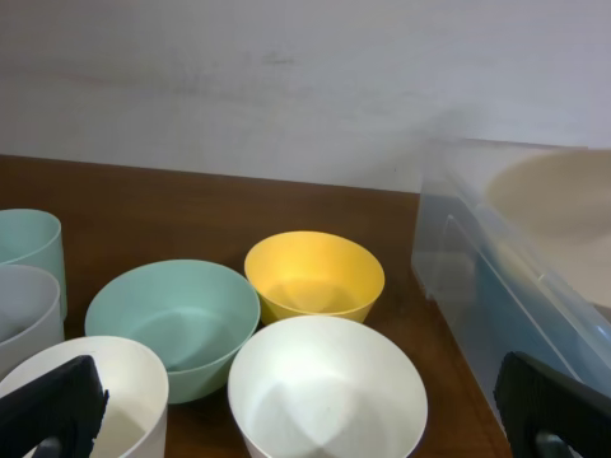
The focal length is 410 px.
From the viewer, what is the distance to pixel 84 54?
21.36 inches

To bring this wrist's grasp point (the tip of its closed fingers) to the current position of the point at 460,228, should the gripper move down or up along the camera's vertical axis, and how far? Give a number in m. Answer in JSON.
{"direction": "up", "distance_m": 0.034}

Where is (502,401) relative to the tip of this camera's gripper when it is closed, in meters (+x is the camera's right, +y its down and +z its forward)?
(0.046, 0.006, -0.001)

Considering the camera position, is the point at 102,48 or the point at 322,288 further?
the point at 102,48

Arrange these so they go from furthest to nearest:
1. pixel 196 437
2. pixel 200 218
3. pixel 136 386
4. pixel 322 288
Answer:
pixel 200 218 > pixel 322 288 > pixel 196 437 > pixel 136 386

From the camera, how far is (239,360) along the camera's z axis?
0.839ft

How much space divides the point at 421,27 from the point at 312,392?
460 millimetres

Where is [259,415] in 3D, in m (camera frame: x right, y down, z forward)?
(-0.030, 0.120, 0.265)

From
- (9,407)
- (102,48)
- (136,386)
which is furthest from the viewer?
(102,48)

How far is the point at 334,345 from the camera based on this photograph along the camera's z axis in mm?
295

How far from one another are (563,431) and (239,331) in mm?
263

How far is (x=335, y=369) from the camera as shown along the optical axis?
0.297 meters

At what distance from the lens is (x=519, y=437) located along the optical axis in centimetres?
8.7

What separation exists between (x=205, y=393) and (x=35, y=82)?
1.718ft

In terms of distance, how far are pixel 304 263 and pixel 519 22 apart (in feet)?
1.364

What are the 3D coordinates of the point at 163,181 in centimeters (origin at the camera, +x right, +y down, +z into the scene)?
(-20.1, -6.8, 58.6)

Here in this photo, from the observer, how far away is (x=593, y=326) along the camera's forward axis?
186mm

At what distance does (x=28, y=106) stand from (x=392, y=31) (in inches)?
20.11

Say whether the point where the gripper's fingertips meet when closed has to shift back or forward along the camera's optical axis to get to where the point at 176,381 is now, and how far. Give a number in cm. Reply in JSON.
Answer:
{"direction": "forward", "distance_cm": 15.2}

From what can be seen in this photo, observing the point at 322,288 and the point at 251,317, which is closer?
the point at 251,317

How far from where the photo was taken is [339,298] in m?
0.389

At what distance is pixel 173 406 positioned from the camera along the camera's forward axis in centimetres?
28.0

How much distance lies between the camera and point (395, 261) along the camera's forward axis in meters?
0.460

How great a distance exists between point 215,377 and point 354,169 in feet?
1.384

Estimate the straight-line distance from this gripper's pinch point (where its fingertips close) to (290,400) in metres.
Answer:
0.204

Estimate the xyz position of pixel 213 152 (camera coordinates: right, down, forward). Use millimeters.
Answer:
(-135, -113, 607)

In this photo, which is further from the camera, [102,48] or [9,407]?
[102,48]
